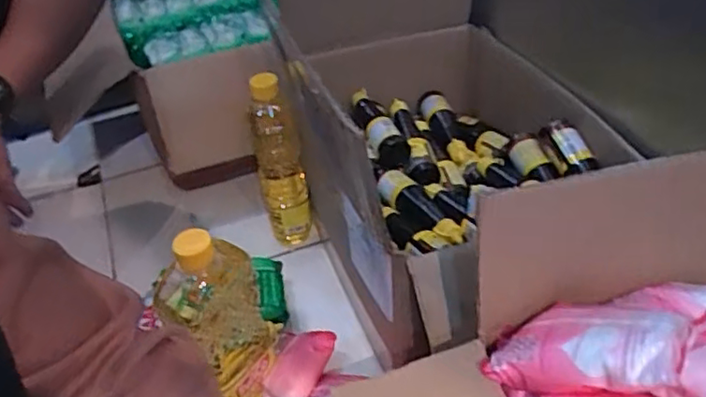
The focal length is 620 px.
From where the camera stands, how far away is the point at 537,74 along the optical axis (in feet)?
3.170

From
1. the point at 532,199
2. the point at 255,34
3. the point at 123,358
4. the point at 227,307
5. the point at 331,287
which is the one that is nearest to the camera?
the point at 123,358

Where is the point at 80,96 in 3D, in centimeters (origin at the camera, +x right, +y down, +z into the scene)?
(-42.7, -15.9, 97.6)

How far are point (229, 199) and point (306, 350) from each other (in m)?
0.384

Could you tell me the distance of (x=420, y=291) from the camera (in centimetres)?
54.6

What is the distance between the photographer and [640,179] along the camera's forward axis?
433 mm

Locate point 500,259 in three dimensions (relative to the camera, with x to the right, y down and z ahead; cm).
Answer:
(10.4, 4.3, 44.2)

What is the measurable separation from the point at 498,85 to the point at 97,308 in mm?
860

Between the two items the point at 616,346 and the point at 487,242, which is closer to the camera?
the point at 616,346

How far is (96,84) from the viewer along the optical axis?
95.2cm

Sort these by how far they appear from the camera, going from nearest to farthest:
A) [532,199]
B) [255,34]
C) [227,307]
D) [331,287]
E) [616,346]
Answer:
1. [616,346]
2. [532,199]
3. [227,307]
4. [331,287]
5. [255,34]

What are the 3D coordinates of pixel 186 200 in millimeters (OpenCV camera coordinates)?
(-274, 4, 1028)

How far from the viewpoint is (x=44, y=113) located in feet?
3.345

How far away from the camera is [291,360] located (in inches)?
27.68

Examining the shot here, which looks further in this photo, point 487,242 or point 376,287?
point 376,287

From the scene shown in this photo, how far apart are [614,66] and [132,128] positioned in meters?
0.847

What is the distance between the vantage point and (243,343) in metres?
0.665

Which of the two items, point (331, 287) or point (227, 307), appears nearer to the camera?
point (227, 307)

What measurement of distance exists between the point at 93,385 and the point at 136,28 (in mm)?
891

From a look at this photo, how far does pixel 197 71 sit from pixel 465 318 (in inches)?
22.32

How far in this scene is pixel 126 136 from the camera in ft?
3.727

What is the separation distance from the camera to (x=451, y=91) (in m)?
1.155

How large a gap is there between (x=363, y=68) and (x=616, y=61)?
44.9 cm
